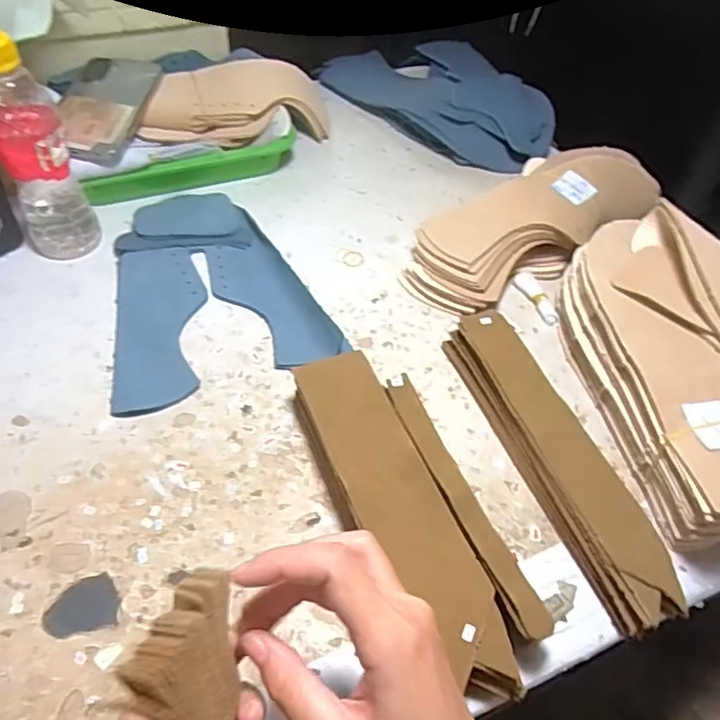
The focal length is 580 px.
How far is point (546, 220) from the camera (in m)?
0.53
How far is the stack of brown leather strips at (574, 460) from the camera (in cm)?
42.1
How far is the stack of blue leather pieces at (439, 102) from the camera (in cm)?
74.2
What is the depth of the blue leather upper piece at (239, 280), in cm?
52.6
